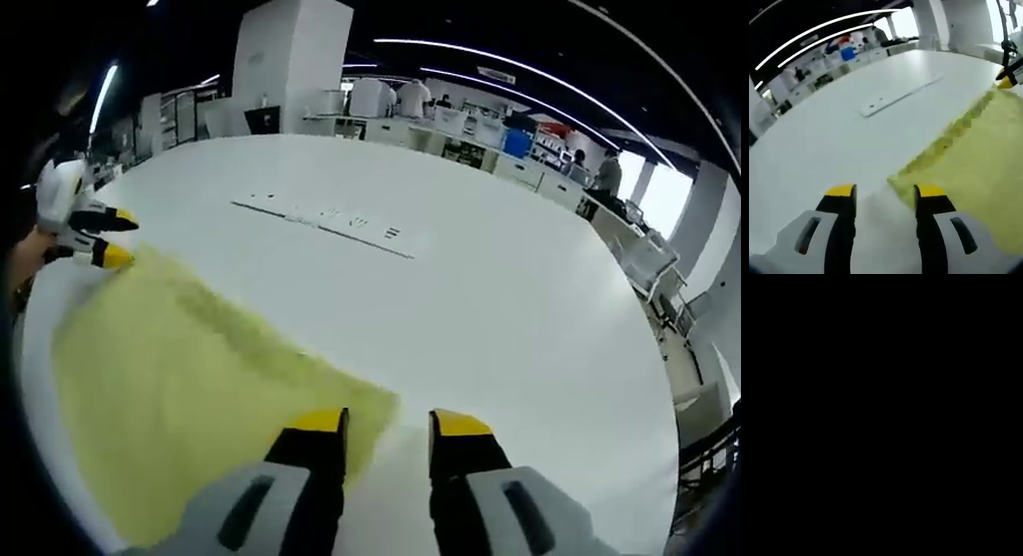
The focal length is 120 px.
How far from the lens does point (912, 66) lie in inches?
18.34

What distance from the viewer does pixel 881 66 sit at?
59.8 centimetres

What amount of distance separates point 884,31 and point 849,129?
15.939 ft

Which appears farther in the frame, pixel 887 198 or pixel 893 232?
pixel 887 198

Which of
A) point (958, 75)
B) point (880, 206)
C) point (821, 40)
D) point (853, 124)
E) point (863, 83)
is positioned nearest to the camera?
point (880, 206)

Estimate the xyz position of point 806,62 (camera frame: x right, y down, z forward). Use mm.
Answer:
(-3877, -3630, 4157)

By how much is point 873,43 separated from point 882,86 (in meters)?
4.41

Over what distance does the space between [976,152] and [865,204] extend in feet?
0.52

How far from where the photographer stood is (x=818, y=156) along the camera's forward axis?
0.22m

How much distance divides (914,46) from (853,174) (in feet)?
9.32

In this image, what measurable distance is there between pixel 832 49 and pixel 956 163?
6045 mm

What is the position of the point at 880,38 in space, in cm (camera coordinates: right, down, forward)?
(-20.4, -356.4, 334.9)

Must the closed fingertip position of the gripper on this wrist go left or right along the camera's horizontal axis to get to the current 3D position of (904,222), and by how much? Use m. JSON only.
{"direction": "right", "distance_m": 0.024}

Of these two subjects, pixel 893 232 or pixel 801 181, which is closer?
pixel 893 232

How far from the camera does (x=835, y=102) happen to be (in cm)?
39.1

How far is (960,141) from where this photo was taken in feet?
0.50

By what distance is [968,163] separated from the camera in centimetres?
12.4

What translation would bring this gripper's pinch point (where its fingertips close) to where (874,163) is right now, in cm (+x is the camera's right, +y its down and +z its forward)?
(-1.2, -1.2, 4.8)

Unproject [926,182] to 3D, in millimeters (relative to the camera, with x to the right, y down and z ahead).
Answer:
(47, 53, 130)

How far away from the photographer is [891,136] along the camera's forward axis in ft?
0.66

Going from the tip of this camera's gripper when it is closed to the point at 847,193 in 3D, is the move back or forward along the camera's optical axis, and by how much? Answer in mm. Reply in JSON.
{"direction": "back", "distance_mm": 37}

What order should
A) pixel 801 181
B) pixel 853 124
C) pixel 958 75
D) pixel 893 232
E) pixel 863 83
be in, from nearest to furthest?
pixel 893 232, pixel 801 181, pixel 853 124, pixel 958 75, pixel 863 83

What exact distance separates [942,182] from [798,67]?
6741mm

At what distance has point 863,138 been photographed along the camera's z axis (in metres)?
0.22

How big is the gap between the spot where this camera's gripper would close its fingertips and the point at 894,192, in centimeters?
2.4

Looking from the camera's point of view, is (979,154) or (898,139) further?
(898,139)

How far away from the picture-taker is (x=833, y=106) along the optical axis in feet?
1.21
